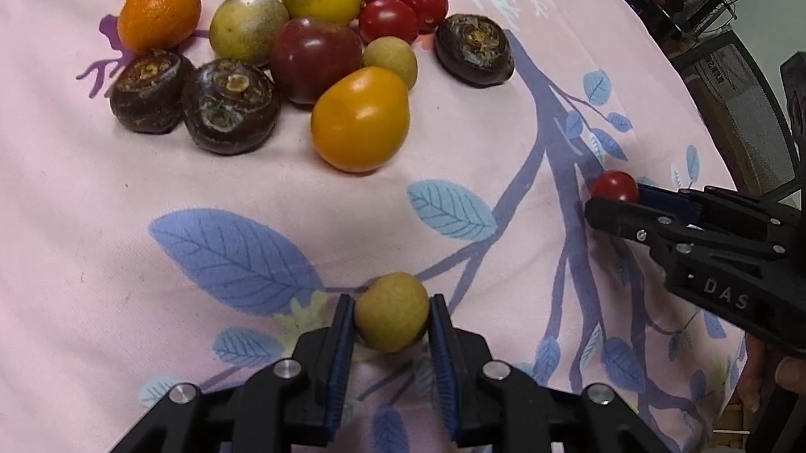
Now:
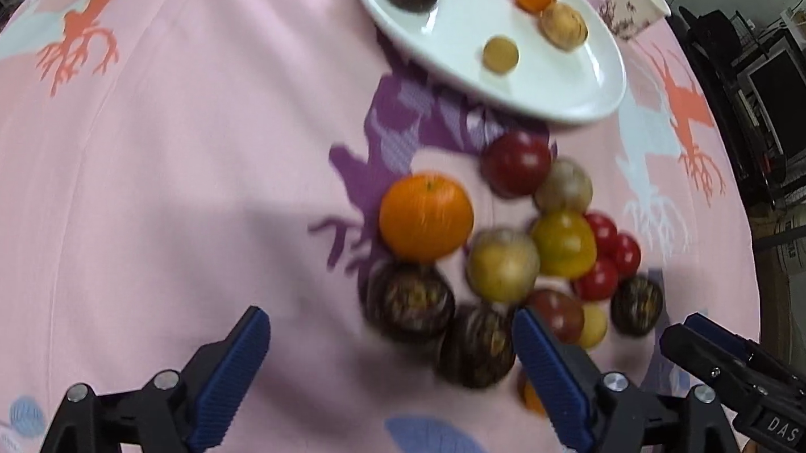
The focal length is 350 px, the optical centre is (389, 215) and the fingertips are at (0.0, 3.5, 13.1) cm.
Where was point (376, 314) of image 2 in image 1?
[113, 102]
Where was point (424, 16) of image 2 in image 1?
out of view
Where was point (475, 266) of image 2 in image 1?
[211, 34]
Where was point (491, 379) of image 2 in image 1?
[243, 125]
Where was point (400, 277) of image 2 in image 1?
[134, 66]
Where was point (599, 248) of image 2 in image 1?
out of view
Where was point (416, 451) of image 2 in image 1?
[198, 262]
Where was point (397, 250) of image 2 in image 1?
[132, 49]
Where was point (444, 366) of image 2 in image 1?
[193, 134]
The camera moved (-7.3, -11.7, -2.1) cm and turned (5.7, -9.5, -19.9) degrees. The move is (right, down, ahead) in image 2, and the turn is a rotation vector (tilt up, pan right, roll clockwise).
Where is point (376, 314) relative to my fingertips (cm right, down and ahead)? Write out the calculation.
In image 1: (113, 102)
Lens distortion: too large to triangulate
Depth: about 15.5 cm
Right of the camera = (x - centre x) * depth / focal length = (376 - 389) * 15.5 / 350 = -0.6 cm
Down from the camera = (y - centre y) * depth / focal length = (314 - 215) * 15.5 / 350 = 4.4 cm
From the fingertips = (right, down, depth) - fingertips = (-0.6, 4.4, 15.5) - (0.0, 3.5, 13.1) = (-0.6, 0.9, 2.4) cm
Between the fingers? no
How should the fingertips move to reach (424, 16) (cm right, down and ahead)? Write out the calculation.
In image 1: out of view, so can't triangulate
Depth: about 23.9 cm
Right of the camera: about 2.7 cm
Down from the camera: about -15.5 cm
From the fingertips = (right, down, depth) - fingertips = (2.7, -15.5, 23.9) - (0.0, 3.5, 13.1) = (2.7, -19.0, 10.8) cm
Between the fingers? no
